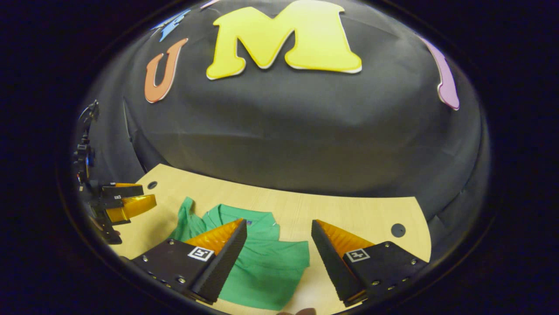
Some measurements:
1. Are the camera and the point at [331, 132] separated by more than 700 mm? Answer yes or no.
no
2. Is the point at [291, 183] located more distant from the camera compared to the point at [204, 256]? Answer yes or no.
yes
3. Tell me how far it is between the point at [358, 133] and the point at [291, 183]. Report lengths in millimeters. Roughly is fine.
about 234 mm
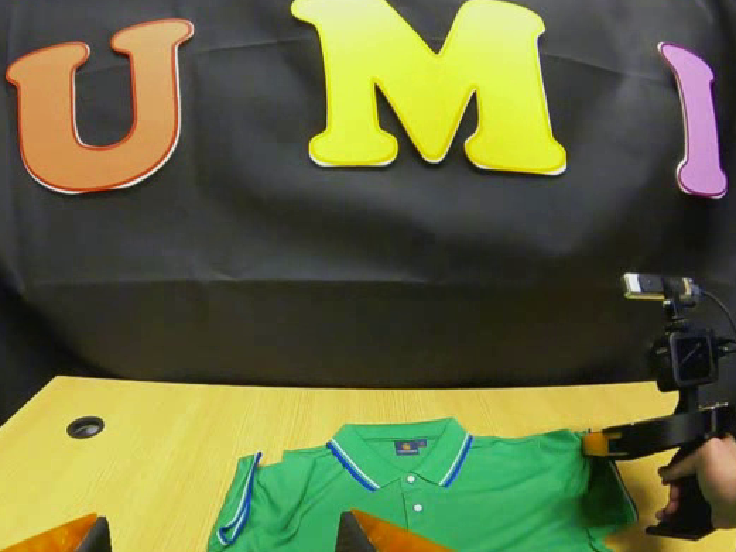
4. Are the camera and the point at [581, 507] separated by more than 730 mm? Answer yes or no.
no
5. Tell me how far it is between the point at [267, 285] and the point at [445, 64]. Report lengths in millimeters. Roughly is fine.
about 413 mm
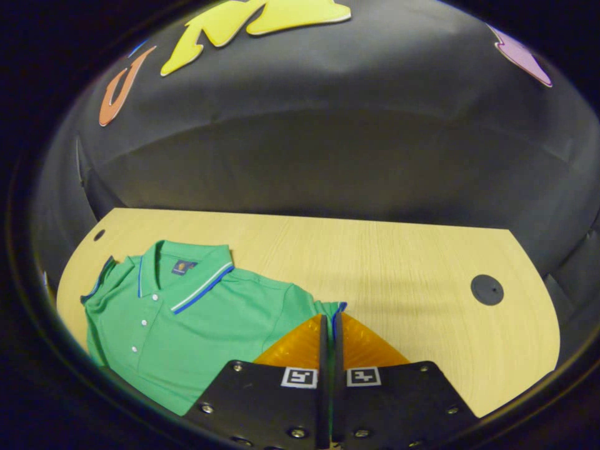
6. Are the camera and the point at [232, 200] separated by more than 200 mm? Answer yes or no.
yes
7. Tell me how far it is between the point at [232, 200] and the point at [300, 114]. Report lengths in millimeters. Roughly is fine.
about 206 mm
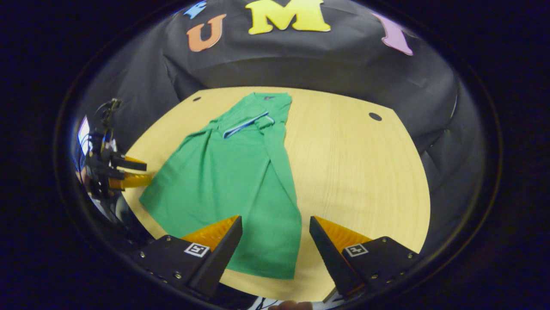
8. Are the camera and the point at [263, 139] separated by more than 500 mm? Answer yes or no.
no
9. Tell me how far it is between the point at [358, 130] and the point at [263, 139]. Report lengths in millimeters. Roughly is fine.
about 266 mm
